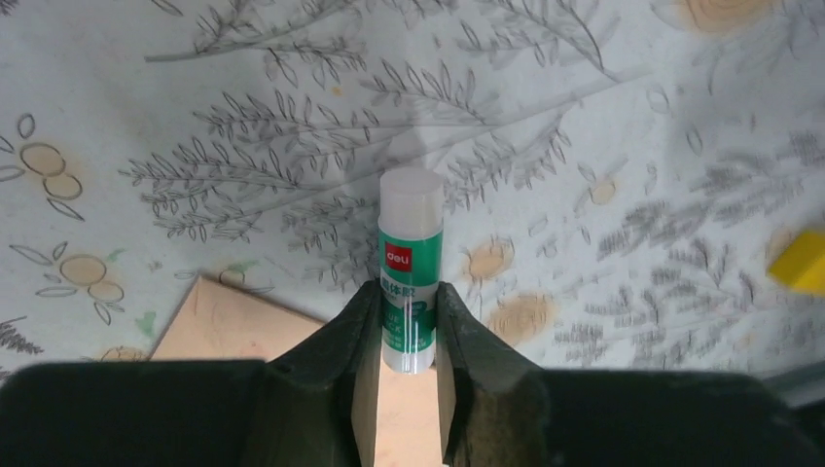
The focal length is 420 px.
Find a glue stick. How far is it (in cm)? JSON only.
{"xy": [411, 219], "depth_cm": 11.4}
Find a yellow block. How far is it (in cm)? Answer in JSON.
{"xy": [798, 268], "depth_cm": 18.0}
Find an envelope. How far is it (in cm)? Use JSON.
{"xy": [228, 325], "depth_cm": 14.8}
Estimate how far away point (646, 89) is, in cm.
12.8
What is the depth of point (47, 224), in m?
0.119
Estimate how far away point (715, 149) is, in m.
0.146
